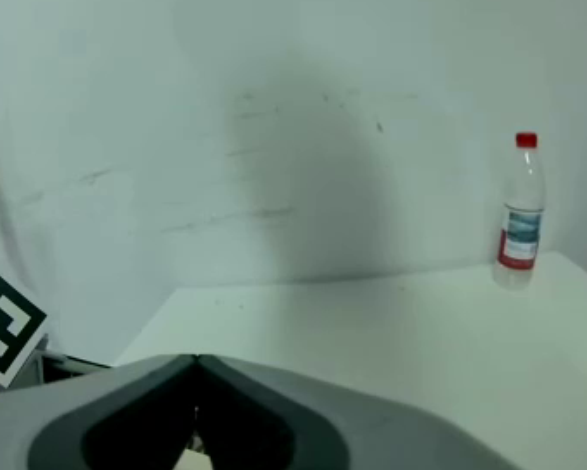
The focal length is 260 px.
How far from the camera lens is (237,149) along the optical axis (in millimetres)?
451

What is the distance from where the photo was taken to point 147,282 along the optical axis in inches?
21.85

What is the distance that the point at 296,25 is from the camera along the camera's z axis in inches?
14.88

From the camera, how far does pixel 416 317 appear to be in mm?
398

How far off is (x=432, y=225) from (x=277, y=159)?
301 millimetres

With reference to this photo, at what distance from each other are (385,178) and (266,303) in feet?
0.978

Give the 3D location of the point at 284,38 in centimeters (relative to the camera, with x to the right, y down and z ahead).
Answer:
(0.5, -32.7, 38.6)

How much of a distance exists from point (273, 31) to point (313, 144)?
20.5 cm

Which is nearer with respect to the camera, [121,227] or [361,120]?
[361,120]

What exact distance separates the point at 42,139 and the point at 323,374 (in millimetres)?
801

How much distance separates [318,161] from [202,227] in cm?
25.4

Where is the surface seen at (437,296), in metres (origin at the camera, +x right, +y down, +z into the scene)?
(0.239, 0.098, 0.434)

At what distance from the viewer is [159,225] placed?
0.504 meters

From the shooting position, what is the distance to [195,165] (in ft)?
1.511

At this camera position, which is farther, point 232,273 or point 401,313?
point 232,273

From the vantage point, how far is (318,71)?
0.406m

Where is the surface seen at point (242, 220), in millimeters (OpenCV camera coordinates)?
(-95, -28, 494)

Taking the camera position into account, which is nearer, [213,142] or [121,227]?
[213,142]

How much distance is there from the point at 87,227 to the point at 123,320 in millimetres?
288

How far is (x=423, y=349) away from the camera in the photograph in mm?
338

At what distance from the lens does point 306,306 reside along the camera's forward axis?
453mm
